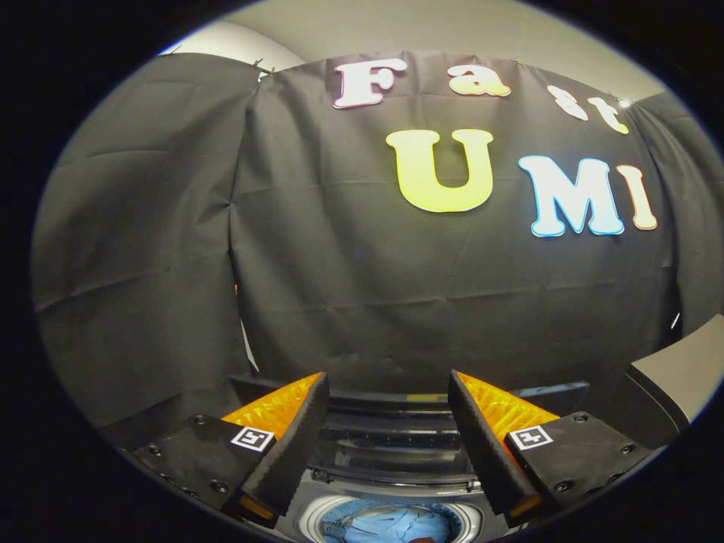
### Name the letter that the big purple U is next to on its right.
The big U is yellow, and the M is to its right.

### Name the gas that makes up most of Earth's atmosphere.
Nitrogen

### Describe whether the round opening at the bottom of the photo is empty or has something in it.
It has blue material inside it.

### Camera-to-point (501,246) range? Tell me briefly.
The scene depth at point (501,246) is 61.6cm.

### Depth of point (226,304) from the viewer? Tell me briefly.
The camera's distance to point (226,304) comes out to 58.0cm.

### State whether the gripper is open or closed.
The gripper is open.

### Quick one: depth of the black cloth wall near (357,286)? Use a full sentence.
The photo places the black cloth wall near (357,286) at a depth of 67.2cm.

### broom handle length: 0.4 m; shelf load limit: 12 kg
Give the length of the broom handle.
0.4 m

